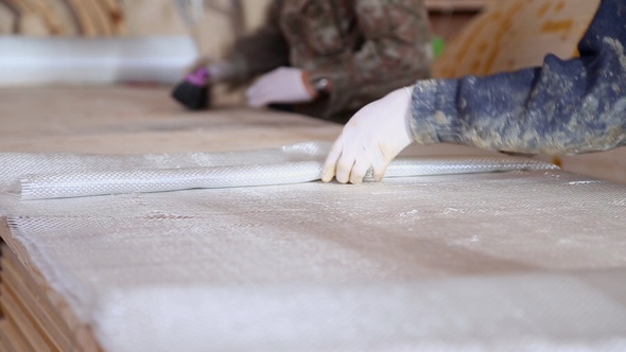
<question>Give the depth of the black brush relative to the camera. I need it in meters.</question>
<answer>3.08</answer>
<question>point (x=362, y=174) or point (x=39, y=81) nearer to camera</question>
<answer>point (x=362, y=174)</answer>
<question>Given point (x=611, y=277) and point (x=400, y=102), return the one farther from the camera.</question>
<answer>point (x=400, y=102)</answer>
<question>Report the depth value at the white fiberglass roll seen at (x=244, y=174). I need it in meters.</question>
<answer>1.89</answer>
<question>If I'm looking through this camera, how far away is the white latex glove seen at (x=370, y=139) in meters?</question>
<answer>1.89</answer>
